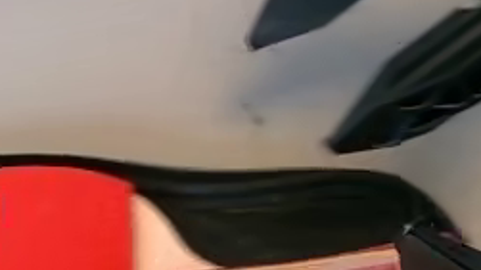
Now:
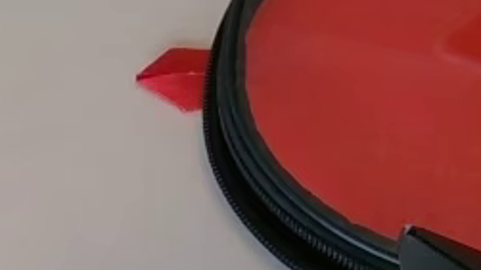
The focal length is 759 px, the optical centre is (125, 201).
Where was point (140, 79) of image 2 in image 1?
out of view
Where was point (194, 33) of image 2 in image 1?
out of view
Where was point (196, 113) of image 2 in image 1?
out of view
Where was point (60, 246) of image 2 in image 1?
out of view
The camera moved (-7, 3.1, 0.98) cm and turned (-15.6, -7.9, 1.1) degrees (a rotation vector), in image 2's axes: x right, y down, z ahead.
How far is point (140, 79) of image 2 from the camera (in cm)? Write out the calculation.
In image 1: out of view, so can't triangulate
Depth ≈ 27.6 cm
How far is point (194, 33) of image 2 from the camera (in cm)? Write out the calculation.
In image 1: out of view, so can't triangulate
Depth ≈ 28.3 cm
